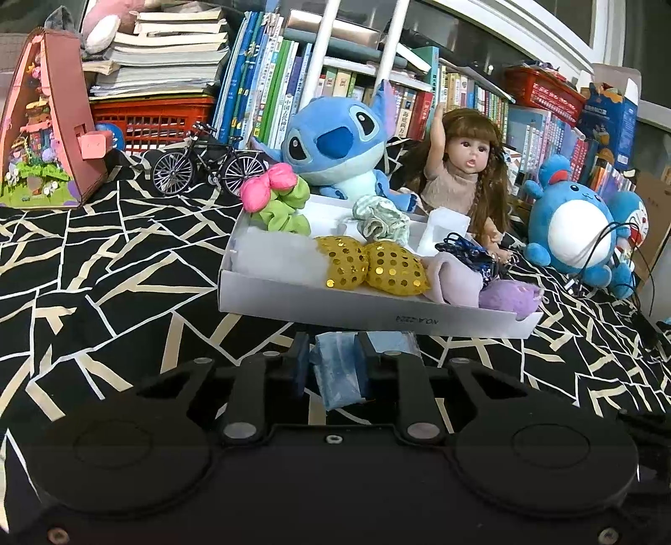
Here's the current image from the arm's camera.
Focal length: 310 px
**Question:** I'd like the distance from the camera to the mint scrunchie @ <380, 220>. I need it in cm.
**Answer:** 31.1

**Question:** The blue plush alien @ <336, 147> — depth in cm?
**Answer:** 37.8

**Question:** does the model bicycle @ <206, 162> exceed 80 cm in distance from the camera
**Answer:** No.

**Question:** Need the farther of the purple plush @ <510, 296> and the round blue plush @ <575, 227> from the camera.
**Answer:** round blue plush

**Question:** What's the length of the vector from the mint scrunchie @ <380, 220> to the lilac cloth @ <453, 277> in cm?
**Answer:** 9.3

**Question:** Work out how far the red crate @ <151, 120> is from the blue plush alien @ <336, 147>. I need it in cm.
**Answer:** 29.0

